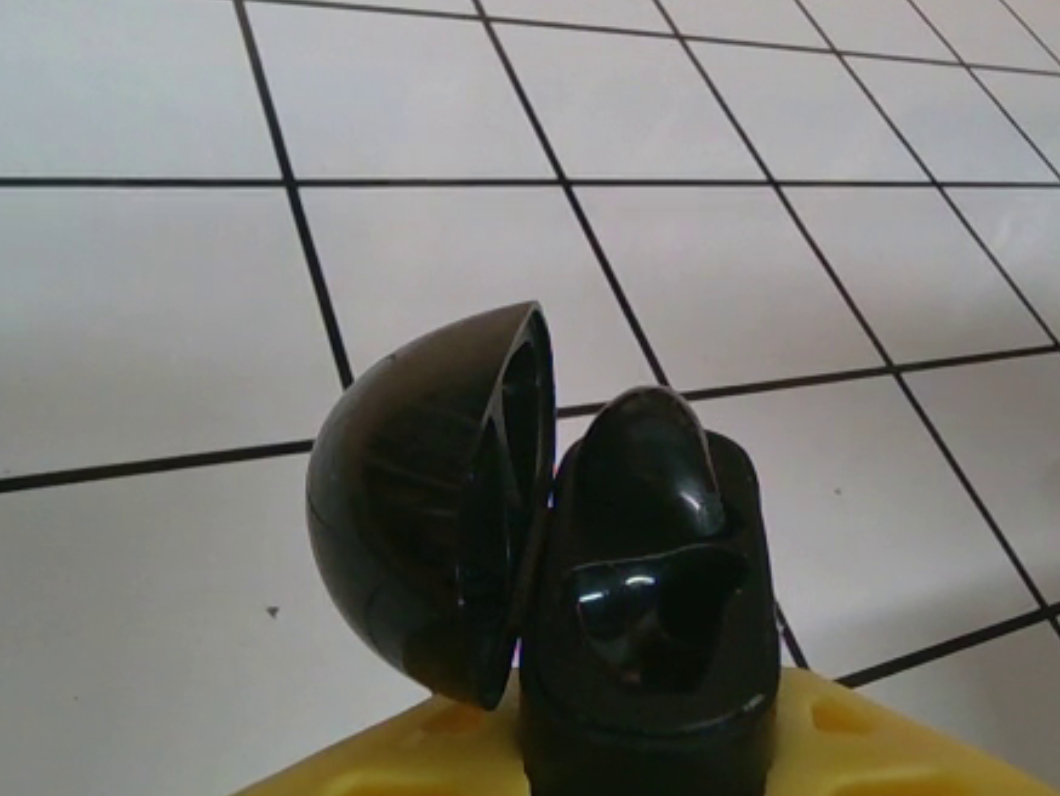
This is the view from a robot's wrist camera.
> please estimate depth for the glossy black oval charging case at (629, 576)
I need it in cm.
7.9 cm
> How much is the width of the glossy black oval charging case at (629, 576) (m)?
0.046 m
